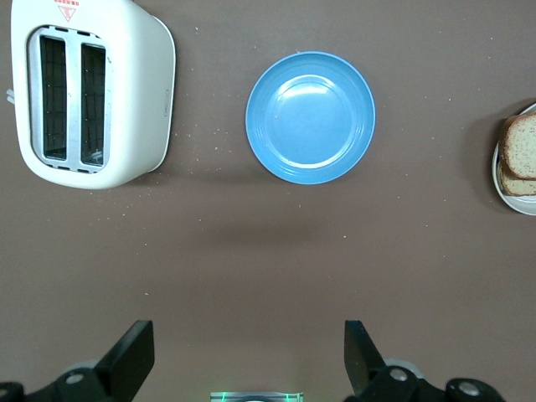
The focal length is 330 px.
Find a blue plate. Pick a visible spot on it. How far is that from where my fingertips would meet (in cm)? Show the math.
Where the fingertips would meet: pixel (250, 327), depth ≈ 16.4 cm
Blue plate: pixel (310, 117), depth ≈ 51.2 cm
Forward = object depth - fingertip depth = 51.2 - 16.4 = 34.8 cm
Right of the fingertips ≈ 7.3 cm
Down from the fingertips ≈ -20.0 cm
Distance = sqrt(forward^2 + right^2 + down^2) = sqrt(34.8^2 + 7.3^2 + (-20.0)^2) = 40.8 cm
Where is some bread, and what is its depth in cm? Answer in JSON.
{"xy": [521, 151], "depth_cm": 49.2}
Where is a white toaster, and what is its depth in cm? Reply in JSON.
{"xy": [92, 92], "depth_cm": 37.3}
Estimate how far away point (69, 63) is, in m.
0.34
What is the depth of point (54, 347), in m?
0.63
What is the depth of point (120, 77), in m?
0.34
